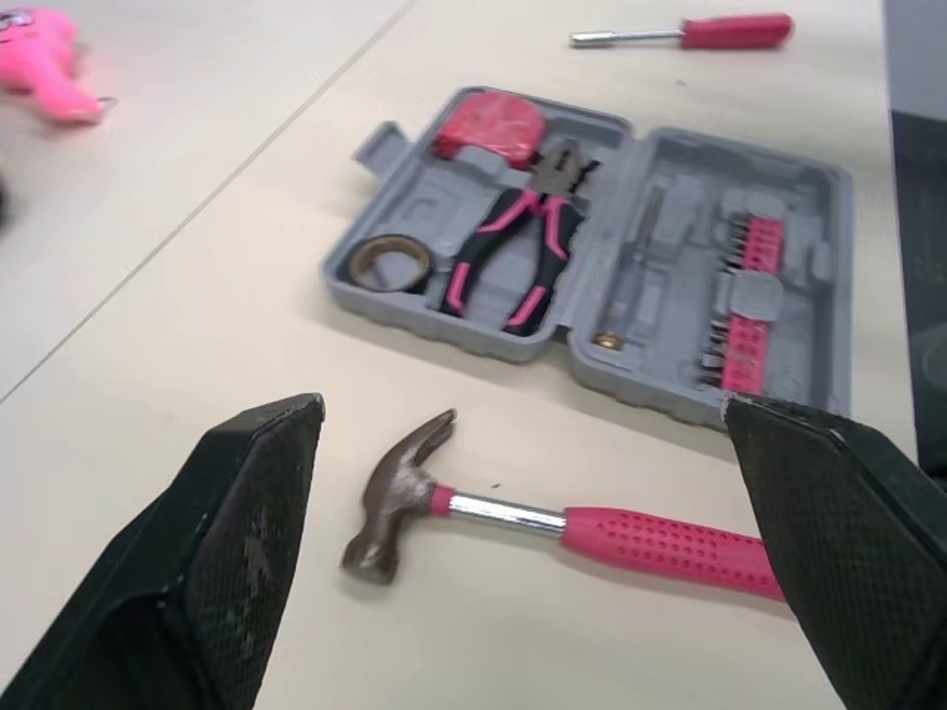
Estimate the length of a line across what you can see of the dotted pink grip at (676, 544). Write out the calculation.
Physical size ≈ 2.0 cm
Opposite edges: (670, 576), (681, 523)
Size in pixels = √((681 - 670)² + (576 - 523)²) = 54 px
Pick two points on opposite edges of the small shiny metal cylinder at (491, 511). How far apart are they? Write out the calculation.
Physical size ≈ 4.4 cm
Opposite edges: (450, 503), (564, 527)
Size in pixels = √((564 - 450)² + (527 - 503)²) = 116 px
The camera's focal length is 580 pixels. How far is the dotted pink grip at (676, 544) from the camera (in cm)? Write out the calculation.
Distance from the camera = focal length · physical size / size in pixels = 580 · 2.0 / 54 = 21.5 cm
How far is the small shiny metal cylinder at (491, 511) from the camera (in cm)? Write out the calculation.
Distance from the camera = focal length · physical size / size in pixels = 580 · 4.4 / 116 = 22.0 cm
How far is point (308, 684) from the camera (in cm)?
19.2
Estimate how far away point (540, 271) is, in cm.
28.9
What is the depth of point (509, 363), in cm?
27.1
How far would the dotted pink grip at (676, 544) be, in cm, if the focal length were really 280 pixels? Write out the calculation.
Distance from the camera = focal length · physical size / size in pixels = 280 · 2.0 / 54 = 10.4 cm
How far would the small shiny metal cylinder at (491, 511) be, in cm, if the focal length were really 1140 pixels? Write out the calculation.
Distance from the camera = focal length · physical size / size in pixels = 1140 · 4.4 / 116 = 43.2 cm
